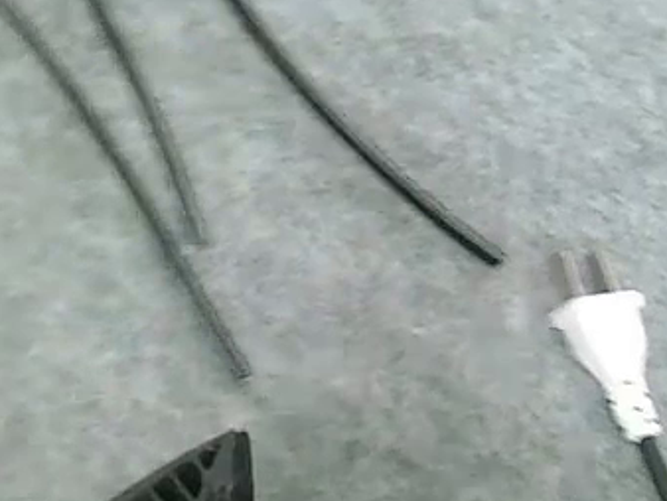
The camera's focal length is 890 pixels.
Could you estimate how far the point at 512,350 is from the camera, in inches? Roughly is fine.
approximately 9 inches

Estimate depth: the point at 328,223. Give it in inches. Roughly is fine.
approximately 9 inches

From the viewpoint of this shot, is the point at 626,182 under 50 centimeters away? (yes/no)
yes

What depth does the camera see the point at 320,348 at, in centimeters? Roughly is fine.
approximately 21 centimeters

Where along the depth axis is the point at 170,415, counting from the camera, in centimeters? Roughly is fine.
approximately 18 centimeters

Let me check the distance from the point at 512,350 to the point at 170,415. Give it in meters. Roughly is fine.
approximately 0.09 meters

